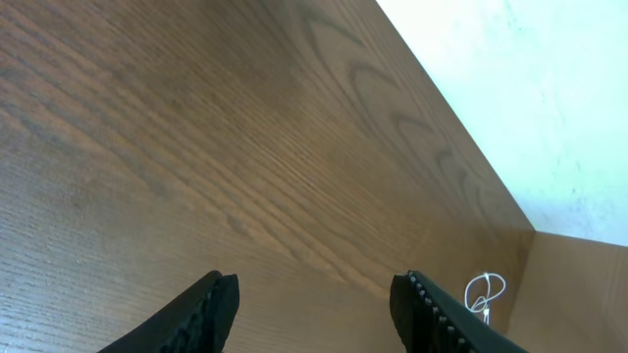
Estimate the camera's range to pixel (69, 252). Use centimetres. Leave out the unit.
24.7

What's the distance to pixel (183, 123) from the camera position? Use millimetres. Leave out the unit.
291

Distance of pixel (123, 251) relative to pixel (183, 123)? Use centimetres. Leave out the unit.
12.3

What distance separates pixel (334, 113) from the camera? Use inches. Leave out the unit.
15.8

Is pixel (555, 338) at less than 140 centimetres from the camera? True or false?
true

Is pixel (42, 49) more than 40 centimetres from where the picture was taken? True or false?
false

